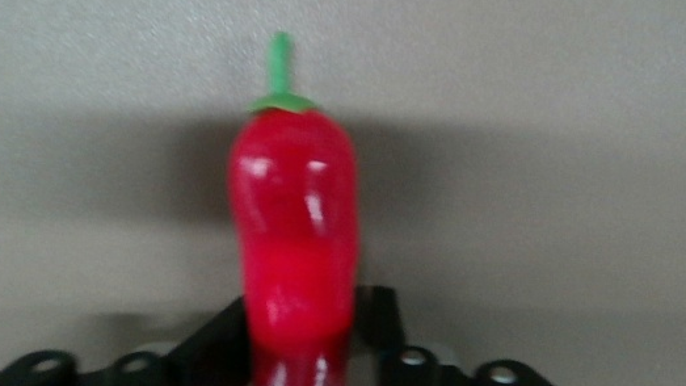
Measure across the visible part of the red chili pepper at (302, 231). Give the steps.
Physical size ≈ 3.1 cm
Edges: (239, 235), (357, 229)
Size in the image = √((357 - 239)² + (235 - 229)²) = 118 px
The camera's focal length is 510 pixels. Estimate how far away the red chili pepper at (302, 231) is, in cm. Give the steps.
Depth = focal length · physical size / size in the image = 510 · 3.1 / 118 = 13.4 cm
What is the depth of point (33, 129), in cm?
13.5
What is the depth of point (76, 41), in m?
0.135
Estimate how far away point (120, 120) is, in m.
0.138
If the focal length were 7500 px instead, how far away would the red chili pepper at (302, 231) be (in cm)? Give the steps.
Depth = focal length · physical size / size in the image = 7500 · 3.1 / 118 = 197.0 cm
